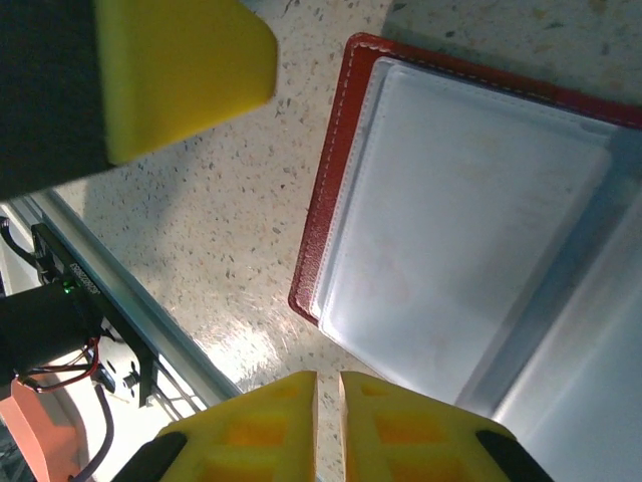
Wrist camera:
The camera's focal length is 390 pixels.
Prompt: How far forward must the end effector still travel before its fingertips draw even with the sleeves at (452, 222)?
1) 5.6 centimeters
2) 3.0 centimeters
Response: 2

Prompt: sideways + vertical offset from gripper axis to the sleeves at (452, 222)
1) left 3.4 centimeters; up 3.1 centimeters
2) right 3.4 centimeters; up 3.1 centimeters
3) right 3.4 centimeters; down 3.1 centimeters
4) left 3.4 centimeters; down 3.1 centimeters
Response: 2

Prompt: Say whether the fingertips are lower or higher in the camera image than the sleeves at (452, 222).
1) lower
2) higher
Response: 1

